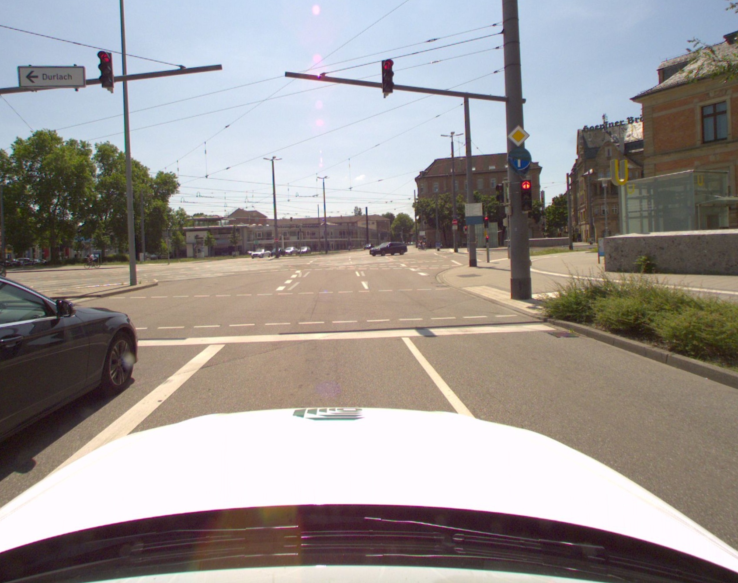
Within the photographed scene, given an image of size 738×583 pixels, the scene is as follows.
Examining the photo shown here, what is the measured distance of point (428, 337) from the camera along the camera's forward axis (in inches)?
288

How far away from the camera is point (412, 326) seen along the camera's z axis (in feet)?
27.6

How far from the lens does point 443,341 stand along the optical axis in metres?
7.12

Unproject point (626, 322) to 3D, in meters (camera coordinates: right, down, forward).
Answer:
(3.95, 0.44, 7.23)

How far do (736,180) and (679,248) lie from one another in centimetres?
1790

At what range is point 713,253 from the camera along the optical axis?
14.8 meters

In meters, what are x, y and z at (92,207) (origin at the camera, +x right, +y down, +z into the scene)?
(-41.63, -12.22, 58.25)

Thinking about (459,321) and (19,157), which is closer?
(459,321)

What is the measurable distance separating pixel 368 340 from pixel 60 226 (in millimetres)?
66735

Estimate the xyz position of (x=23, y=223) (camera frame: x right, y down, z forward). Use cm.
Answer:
(-4901, -920, 5406)

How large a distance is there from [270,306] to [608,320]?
293 inches

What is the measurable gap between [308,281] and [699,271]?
1398 centimetres

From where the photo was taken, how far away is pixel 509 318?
30.4 feet

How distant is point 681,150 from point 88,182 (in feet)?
222

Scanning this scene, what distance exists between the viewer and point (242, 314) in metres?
9.72

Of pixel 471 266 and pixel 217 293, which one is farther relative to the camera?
pixel 471 266

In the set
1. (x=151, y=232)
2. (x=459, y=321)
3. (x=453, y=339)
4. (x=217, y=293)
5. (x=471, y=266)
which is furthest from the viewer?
(x=151, y=232)

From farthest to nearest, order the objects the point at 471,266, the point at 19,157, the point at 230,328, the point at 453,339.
the point at 19,157 > the point at 471,266 > the point at 230,328 > the point at 453,339

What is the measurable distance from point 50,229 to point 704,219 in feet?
244

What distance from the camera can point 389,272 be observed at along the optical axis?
23785mm

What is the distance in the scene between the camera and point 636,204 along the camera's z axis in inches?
950

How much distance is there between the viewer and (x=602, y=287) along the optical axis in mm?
8894

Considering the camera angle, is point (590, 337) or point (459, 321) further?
point (459, 321)
